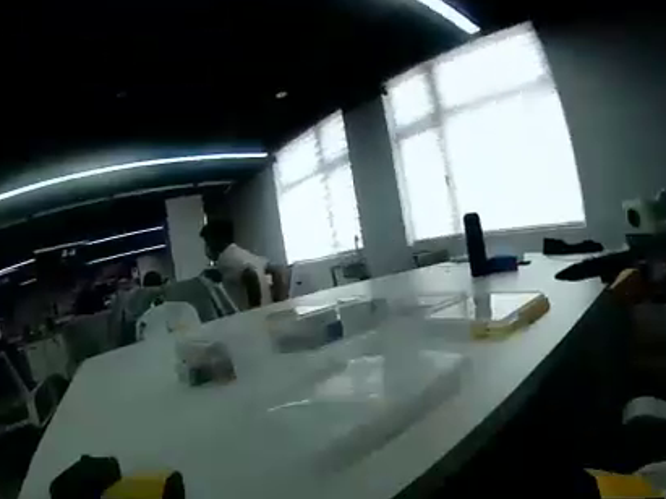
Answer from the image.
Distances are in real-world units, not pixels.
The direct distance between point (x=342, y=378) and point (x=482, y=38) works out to ten feet.
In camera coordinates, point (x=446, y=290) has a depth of three feet.
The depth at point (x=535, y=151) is seven feet.
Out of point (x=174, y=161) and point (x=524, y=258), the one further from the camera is point (x=174, y=161).
